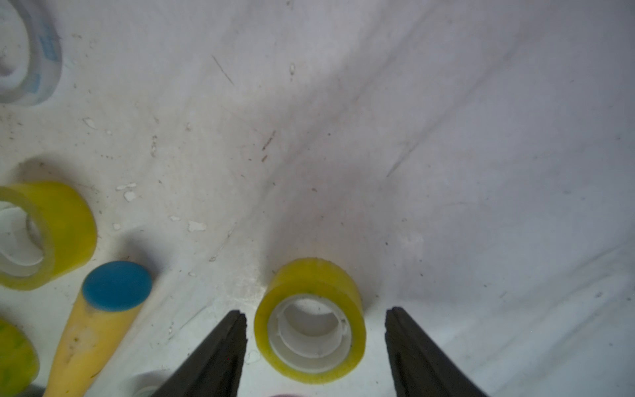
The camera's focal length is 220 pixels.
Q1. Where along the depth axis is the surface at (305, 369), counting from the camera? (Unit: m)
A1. About 0.097 m.

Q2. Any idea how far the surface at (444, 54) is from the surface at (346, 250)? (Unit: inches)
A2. About 3.4 in.

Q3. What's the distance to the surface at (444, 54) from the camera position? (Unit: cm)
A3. About 8.6 cm.

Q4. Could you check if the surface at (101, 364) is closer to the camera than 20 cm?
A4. Yes.

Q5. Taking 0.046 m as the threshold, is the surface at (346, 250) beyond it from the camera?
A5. Yes.

